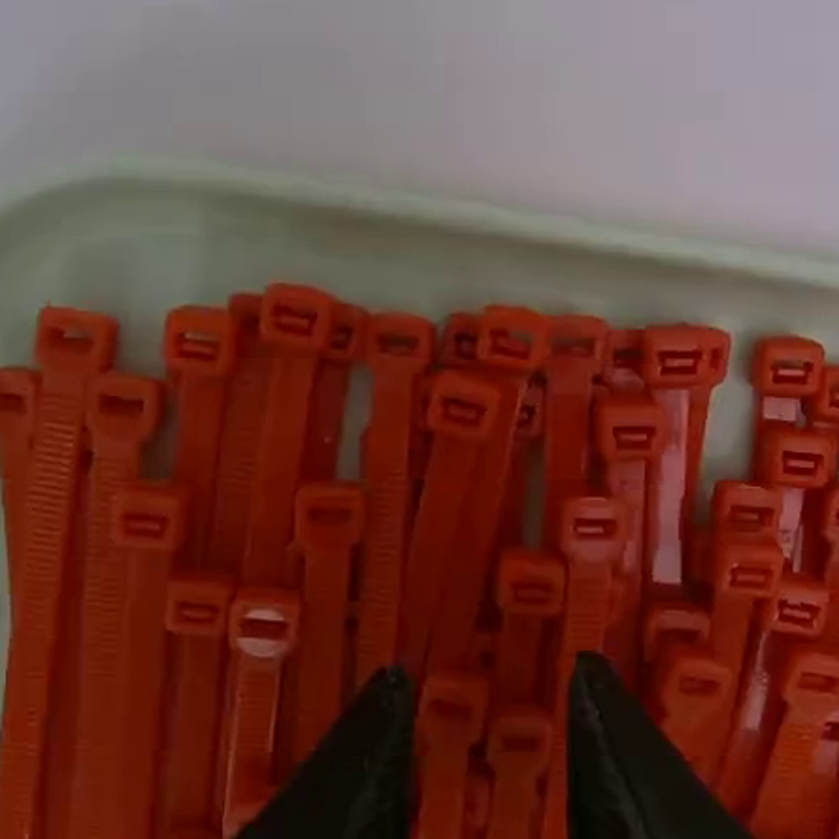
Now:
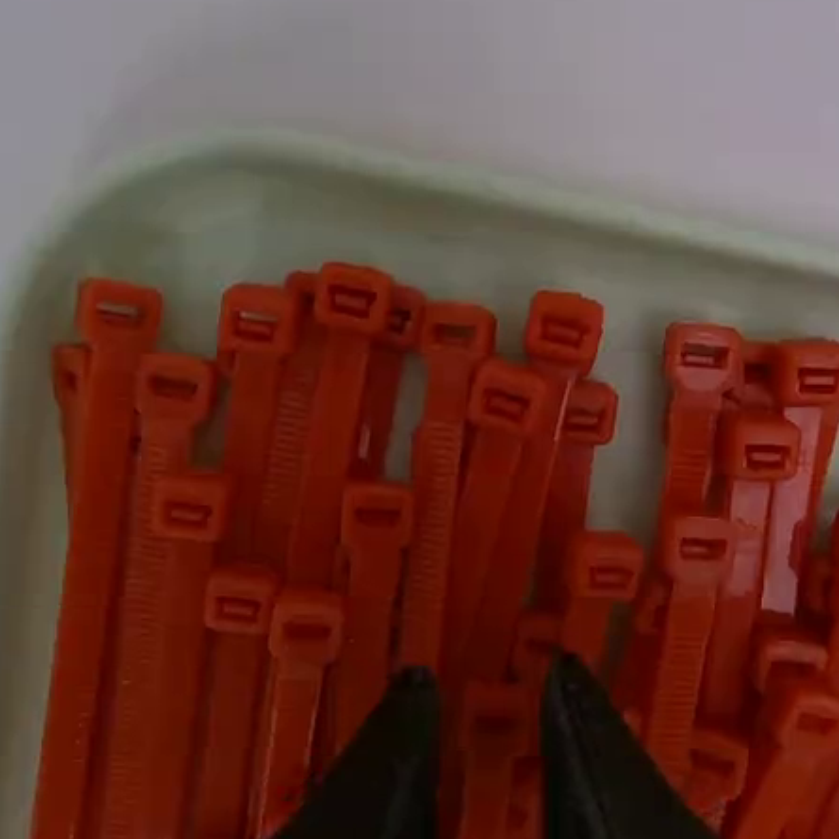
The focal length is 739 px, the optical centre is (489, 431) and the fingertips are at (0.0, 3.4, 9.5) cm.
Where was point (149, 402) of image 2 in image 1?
[100, 420]
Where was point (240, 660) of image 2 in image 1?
[201, 662]
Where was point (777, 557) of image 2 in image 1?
[663, 531]
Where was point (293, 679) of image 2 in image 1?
[252, 675]
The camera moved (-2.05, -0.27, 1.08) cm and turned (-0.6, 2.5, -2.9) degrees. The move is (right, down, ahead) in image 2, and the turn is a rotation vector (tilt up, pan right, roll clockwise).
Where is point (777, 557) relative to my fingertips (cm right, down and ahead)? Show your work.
In image 1: (663, 531)
Lens distortion: small
With the camera's turn undone = (663, 531) rotated by (0.6, -2.5, 2.9) degrees = (624, 530)
Disparity in x = 624 - 777 = -153 px
Pixels from centre = 624 - 489 = 135 px
Depth = (focal length · move right - pixels from centre · move ahead) / disparity = (739 · (-2.05) - 135 · 1.08) / (-153) = (-1514.95 - 145.8) / (-153) = -1660.75 / (-153) = 10.9 cm
Right of the camera = (x - centre x) · depth / focal length = (777 - 489) · 10.9 / 739 = 4.2 cm
Down from the camera = (y - centre y) · depth / focal length = (557 - 431) · 10.9 / 739 = 1.9 cm
Offset = (right, down, depth) - fingertips = (4.2, 1.9, 10.9) - (0.0, 3.4, 9.5) = (4.2, -1.5, 1.4) cm
If I closed now, would that point be between the fingertips? no
